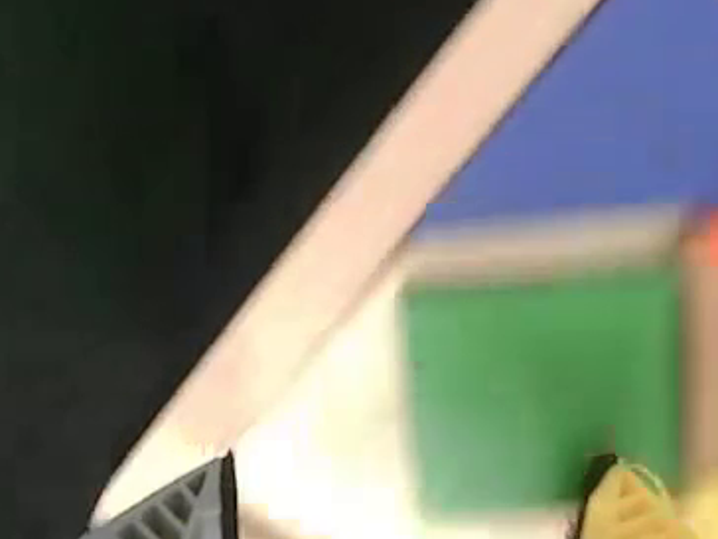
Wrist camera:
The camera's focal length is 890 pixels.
Distance, the green square at (543, 376) to the blue triangle at (669, 103)? Use mm. Leave out the unit.
38
The green square width? Use mm. Leave out the unit.
36
What's the distance to the blue triangle from the camera position? Use mm. Leave out the unit.
110
Report the depth value at the green square. Use mm. Leave out the unit.
123
